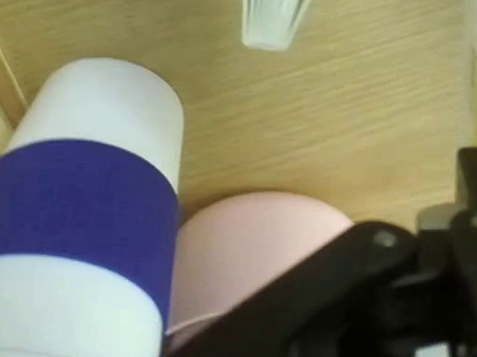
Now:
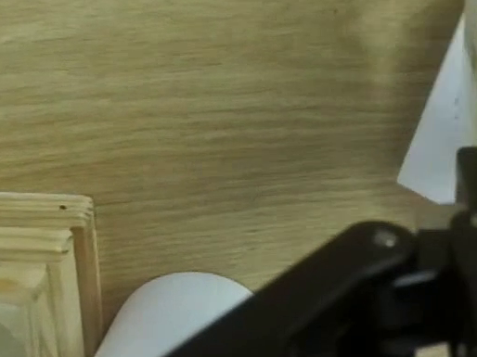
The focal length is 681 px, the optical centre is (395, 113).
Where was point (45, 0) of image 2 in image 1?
out of view
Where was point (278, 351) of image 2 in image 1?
on the gripper
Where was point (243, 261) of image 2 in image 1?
[135, 45]
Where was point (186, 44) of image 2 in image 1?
out of view
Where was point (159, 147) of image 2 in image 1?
out of view
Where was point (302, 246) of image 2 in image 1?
[182, 25]
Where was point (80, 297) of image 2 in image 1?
out of view
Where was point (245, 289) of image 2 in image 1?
[143, 69]
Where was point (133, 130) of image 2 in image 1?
out of view
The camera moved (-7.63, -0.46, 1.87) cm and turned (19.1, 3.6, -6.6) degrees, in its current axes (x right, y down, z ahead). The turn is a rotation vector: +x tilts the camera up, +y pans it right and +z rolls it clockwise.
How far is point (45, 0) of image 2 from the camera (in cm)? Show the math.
Same point in image 1: out of view, so can't triangulate
Depth ≈ 22.7 cm
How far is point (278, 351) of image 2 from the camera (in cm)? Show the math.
Same point in image 1: it moves with the camera, so can't triangulate
Depth ≈ 9.2 cm
